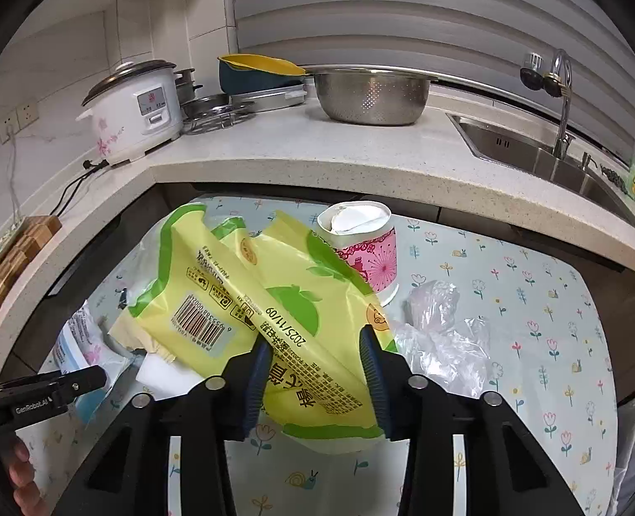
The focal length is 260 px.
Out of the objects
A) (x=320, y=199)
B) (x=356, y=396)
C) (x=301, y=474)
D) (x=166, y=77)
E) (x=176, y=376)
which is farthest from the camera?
(x=166, y=77)

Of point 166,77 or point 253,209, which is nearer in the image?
point 253,209

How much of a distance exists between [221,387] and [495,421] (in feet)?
0.279

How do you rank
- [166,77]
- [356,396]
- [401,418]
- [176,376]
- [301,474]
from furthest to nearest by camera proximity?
[166,77] > [176,376] > [301,474] > [356,396] > [401,418]

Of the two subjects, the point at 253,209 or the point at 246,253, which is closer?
the point at 246,253

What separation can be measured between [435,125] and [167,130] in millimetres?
602

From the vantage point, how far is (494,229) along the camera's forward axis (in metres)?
0.284

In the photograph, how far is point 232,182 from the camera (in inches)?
14.52

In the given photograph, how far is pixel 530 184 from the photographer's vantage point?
26.9cm

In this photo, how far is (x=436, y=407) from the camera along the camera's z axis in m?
0.060

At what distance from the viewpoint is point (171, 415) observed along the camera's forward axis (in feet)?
0.199

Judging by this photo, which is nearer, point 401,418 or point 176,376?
point 401,418

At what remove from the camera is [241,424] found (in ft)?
0.197

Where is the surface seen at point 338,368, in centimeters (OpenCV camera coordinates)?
(0.8, 4.3, 9.4)

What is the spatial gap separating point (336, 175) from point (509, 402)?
0.307 m

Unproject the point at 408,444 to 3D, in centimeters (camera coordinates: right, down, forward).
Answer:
(6.2, 12.5, 13.3)

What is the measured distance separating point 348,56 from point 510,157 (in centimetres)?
60.1

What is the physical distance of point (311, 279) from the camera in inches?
5.58

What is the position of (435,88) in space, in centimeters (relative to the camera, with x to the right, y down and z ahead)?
(36.8, -53.9, 62.1)

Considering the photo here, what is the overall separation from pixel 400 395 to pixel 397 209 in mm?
291

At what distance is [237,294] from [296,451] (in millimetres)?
122

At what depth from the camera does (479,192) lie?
260 millimetres

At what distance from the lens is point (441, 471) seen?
38 millimetres
